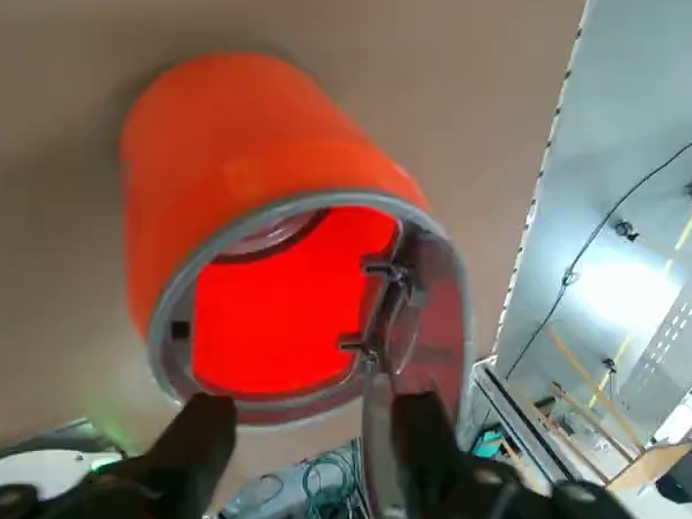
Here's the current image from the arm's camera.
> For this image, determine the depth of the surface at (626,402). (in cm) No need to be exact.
about 246 cm
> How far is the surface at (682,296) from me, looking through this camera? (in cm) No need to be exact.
about 197 cm
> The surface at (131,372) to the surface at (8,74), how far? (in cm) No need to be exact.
about 31 cm
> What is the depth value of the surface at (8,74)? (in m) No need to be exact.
about 0.29 m
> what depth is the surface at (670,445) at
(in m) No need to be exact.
about 2.04 m
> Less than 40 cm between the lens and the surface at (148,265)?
yes
